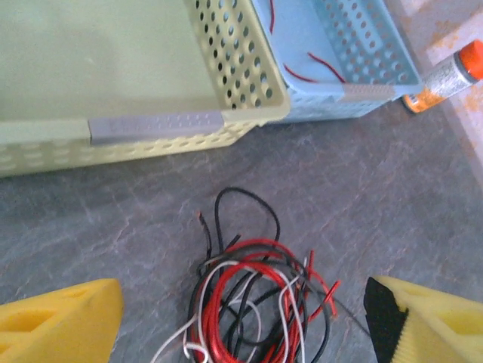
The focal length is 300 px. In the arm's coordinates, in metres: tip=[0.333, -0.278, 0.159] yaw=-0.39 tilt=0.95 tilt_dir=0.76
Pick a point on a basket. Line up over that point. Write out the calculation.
Basket: at (109, 81)
Where the gripper would land: (145, 298)
Error right in the image ~ -0.048 m
Error up in the image ~ 0.170 m
Image right, in the arm's axes = (cos(yaw), sin(yaw)) = (cos(-0.39), sin(-0.39)) = (0.925, -0.380)
Image up, in the arm's axes = (-sin(yaw), cos(yaw)) = (0.380, 0.925)
Move = error right * image right + error up * image up = -0.048 * (0.925, -0.380) + 0.170 * (0.380, 0.925) = (0.020, 0.175) m
Target = tip + move = (0.333, -0.278) + (0.020, 0.175) = (0.353, -0.103) m
Distance to move = sqrt(0.020**2 + 0.175**2) = 0.176 m
Already lined up (within 0.02 m)? 0.176 >= 0.02, so no
